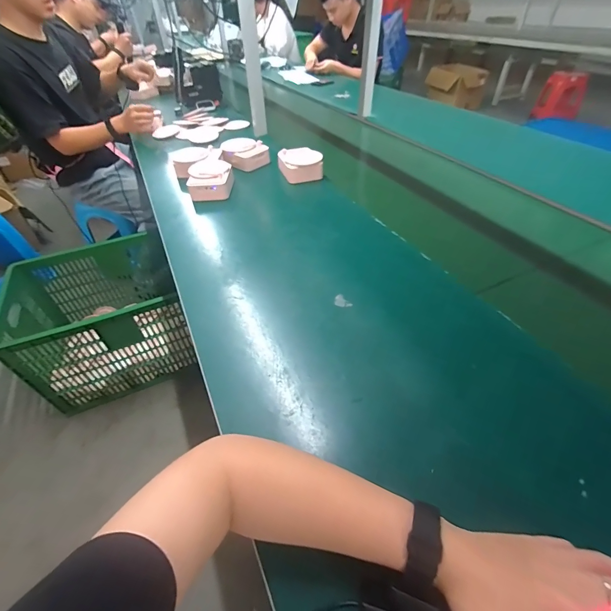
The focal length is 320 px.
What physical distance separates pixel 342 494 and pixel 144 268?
149.0cm

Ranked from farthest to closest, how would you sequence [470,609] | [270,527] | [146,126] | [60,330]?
1. [146,126]
2. [60,330]
3. [270,527]
4. [470,609]

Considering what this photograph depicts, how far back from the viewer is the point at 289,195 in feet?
2.914

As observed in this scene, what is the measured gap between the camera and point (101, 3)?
173.7 cm

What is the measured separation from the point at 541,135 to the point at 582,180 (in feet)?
0.889

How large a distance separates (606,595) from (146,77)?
5.913 ft

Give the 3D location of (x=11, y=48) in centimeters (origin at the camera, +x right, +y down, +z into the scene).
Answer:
(-94.3, -82.3, 103.0)

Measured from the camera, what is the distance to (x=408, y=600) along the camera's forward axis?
0.239 meters

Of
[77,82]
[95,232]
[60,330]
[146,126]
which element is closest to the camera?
[60,330]

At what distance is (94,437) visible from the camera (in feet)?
3.872

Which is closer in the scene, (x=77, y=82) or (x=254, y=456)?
(x=254, y=456)

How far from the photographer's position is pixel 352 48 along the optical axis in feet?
6.652

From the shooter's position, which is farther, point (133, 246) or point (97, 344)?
point (133, 246)

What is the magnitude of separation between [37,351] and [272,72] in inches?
85.81

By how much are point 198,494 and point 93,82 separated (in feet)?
6.212

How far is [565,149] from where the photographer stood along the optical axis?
1.187 meters

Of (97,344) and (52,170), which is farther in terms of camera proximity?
(52,170)

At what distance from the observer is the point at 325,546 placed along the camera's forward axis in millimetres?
282

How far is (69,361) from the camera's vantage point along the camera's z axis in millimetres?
1082

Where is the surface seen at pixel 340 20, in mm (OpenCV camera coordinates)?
(205, -1690, 1906)

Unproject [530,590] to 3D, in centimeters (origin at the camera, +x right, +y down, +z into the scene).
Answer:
(15.3, 19.3, 21.8)

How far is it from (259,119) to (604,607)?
1272mm

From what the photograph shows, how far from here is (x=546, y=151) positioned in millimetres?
1242
